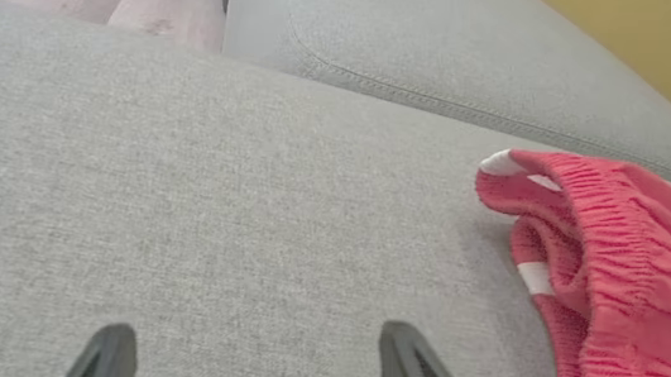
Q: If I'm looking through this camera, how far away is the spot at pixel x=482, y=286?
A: 235 millimetres
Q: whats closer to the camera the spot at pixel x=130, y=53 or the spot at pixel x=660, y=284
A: the spot at pixel x=660, y=284
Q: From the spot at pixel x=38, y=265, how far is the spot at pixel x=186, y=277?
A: 43 millimetres
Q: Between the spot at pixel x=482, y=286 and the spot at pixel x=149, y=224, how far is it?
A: 123 millimetres
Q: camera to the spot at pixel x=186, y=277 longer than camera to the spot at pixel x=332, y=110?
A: no
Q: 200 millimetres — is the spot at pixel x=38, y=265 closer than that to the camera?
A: yes
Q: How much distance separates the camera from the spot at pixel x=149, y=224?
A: 200 millimetres
